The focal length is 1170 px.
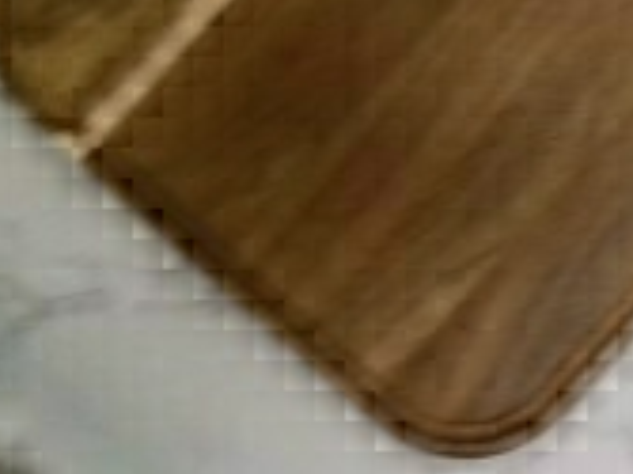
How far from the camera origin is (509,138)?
1.594 feet

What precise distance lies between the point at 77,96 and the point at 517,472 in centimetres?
24.7

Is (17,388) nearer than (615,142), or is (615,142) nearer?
(615,142)

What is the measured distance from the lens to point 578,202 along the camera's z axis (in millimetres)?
480

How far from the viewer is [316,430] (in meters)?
0.507

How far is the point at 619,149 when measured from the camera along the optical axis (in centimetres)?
47.8

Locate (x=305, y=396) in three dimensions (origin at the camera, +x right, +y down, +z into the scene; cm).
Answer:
(-0.5, 6.8, 50.9)

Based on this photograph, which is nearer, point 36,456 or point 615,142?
point 615,142

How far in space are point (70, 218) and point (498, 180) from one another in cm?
18.6

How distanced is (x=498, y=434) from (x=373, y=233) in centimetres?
9.9

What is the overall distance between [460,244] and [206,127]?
11.9cm

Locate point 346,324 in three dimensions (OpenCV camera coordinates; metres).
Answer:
(0.013, 0.037, 0.495)

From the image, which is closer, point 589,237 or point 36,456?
point 589,237

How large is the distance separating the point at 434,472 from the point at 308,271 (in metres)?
0.101

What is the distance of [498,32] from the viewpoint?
48.9cm

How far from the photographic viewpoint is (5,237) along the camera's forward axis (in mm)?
533

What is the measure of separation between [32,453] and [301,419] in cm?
11.6

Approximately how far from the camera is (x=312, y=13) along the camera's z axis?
503 millimetres

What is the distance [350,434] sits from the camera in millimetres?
505

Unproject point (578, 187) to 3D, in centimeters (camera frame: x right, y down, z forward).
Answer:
(10.9, -2.1, 48.0)

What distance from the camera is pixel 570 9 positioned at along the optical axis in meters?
0.484
